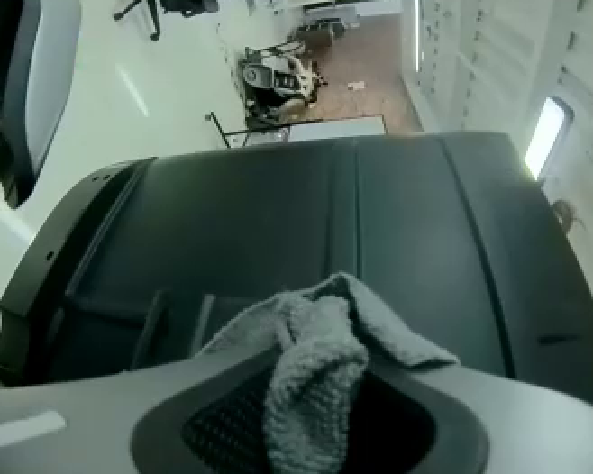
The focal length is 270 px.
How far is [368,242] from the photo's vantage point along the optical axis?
0.249 m

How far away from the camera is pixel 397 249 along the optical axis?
0.239m

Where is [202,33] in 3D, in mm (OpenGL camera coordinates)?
(-1013, 2067, -2299)

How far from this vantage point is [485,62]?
208.9 centimetres

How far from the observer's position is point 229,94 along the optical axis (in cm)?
292.2

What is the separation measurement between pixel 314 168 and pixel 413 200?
126 millimetres

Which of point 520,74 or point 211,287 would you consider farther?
point 520,74

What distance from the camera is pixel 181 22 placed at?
6.455 ft

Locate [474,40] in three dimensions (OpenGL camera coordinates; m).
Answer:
(1.980, 2.158, -2.196)

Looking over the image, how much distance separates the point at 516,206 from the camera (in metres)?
0.244

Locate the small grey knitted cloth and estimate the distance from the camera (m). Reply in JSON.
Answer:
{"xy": [318, 375], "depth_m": 0.075}

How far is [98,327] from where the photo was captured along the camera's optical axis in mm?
257

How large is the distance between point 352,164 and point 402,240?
12.2 cm

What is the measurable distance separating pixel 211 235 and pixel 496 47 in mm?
3040

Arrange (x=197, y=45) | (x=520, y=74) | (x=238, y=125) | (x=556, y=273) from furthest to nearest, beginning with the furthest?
(x=238, y=125), (x=197, y=45), (x=520, y=74), (x=556, y=273)

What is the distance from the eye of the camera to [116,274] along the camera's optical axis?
0.969ft

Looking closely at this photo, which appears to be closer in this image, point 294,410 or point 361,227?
point 294,410

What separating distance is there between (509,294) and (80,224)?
1.633ft
